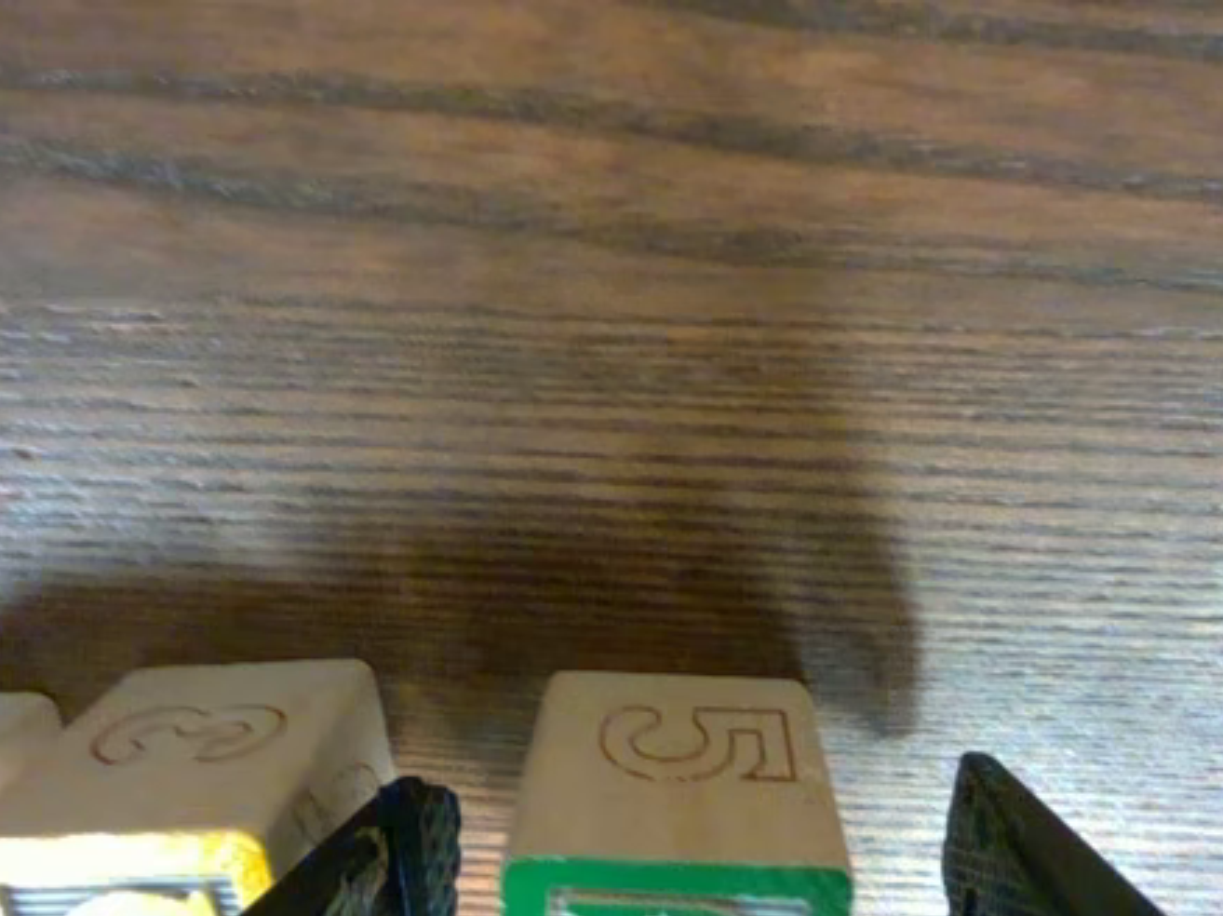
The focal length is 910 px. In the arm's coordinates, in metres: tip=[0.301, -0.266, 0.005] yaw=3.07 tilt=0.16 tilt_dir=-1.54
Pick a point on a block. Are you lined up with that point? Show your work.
Block: pixel (677, 883)
Spot straight below the gripper: (658, 825)
Gap right in the picture ≈ 0.002 m
Gap up in the picture ≈ 0.007 m (measured parallel to the ground, though from here the point appears below the landing spot)
Picture right, in the arm's axes = (cos(yaw), sin(yaw)) = (cos(3.07), sin(3.07)) = (-0.997, 0.072)
Picture up, in the arm's axes = (-sin(yaw), cos(yaw)) = (-0.072, -0.997)
Move = gap right × picture right + gap up × picture up = 0.002 × (-0.997, 0.072) + 0.007 × (-0.072, -0.997) = (-0.002, -0.007) m
Goal = tip + move = (0.301, -0.266) + (-0.002, -0.007) = (0.299, -0.273) m
Distance to move = √((-0.002)² + (-0.007)²) = 0.007 m
Lined up (within 0.02 m)? 0.007 < 0.02, so yes
